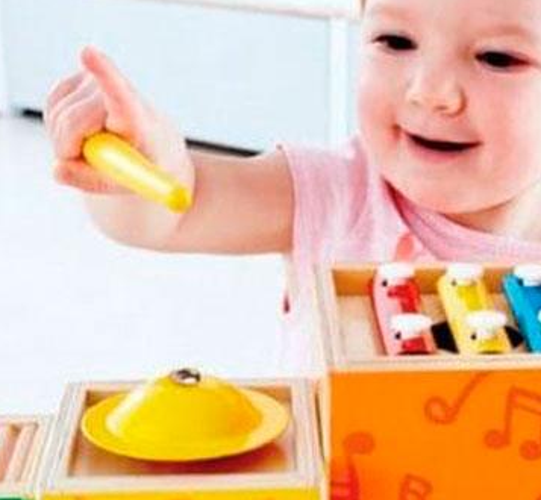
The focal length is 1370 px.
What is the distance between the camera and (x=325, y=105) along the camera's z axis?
105 inches

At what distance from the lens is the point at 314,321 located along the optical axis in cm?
53

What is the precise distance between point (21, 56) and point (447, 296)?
2678 mm

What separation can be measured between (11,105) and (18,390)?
1.58 metres

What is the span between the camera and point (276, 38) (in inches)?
106

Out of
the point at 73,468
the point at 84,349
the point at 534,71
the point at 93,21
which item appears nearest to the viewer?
the point at 73,468

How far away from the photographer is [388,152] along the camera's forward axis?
810mm

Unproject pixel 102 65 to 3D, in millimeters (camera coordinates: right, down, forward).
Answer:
(-70, -77, 577)

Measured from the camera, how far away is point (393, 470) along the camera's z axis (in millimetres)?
492

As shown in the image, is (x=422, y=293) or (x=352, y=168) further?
(x=352, y=168)

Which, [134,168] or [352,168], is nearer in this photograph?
[134,168]

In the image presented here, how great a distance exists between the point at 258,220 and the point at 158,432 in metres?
0.39

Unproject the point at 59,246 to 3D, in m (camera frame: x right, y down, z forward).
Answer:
(-0.34, -0.01, 2.22)

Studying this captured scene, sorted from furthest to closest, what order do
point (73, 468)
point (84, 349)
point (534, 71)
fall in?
point (84, 349), point (534, 71), point (73, 468)

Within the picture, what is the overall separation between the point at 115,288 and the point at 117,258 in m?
0.13

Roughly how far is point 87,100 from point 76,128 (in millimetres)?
14

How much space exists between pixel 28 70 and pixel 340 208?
2336 millimetres

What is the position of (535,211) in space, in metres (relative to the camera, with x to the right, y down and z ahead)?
(0.19, -0.03, 0.96)

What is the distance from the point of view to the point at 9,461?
56 centimetres

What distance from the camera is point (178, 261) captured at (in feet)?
7.05

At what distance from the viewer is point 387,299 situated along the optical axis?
22.1 inches

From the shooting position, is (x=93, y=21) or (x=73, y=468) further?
(x=93, y=21)

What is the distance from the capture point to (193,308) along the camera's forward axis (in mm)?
1972
